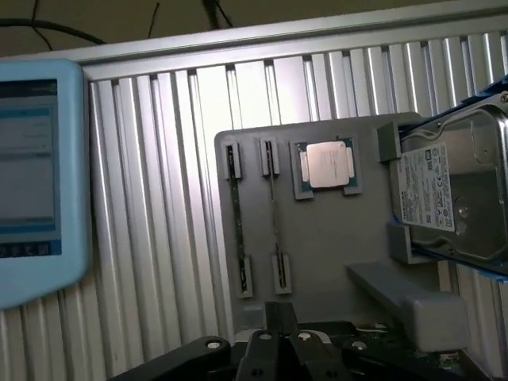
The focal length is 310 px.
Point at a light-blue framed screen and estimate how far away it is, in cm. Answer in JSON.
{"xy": [31, 175], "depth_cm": 28.6}
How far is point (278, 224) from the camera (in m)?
0.308
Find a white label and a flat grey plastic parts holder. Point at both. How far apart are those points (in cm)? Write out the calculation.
White label: pixel (448, 190), depth ≈ 21.2 cm
Flat grey plastic parts holder: pixel (332, 238), depth ≈ 30.7 cm
Offset across the image ≈ 7.2 cm
Depth offset = 30.7 − 21.2 = 9.5 cm
Total distance = √(offset across the image² + depth offset²) = √(7.2² + 9.5²) = 11.9 cm
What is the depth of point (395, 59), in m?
0.316
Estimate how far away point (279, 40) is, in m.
0.324
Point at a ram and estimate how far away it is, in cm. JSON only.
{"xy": [237, 216], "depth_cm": 30.1}
